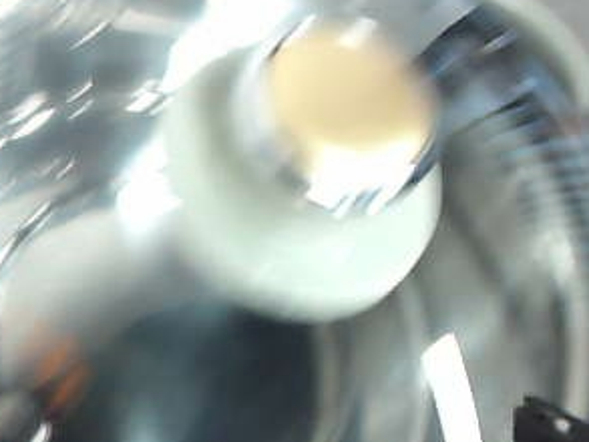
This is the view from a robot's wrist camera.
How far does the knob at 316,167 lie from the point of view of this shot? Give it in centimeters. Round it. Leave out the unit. 19
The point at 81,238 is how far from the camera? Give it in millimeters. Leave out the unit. 324
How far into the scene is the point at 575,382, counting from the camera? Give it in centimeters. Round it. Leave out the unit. 28
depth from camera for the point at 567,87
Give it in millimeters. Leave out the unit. 318
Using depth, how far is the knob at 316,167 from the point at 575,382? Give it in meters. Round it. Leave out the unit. 0.13
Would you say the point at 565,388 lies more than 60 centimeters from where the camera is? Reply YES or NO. NO
